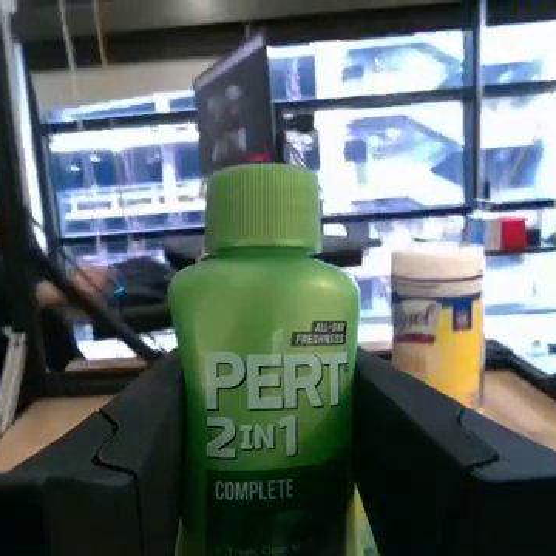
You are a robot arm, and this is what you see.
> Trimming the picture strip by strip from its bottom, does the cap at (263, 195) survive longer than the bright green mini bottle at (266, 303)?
yes
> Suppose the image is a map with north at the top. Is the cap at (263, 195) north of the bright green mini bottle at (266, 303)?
yes
